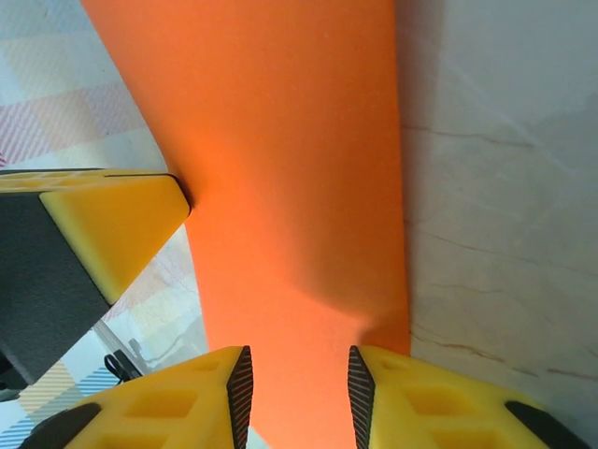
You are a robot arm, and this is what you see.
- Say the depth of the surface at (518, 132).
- 4.7 centimetres
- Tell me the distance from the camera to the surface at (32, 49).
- 18.6 centimetres
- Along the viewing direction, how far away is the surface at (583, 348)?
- 5.3 centimetres
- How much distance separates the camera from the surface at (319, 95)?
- 6.5 centimetres
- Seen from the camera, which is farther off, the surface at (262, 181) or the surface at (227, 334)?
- the surface at (227, 334)
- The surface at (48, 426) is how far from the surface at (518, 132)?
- 8.1 centimetres
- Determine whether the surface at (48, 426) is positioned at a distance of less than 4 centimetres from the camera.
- no
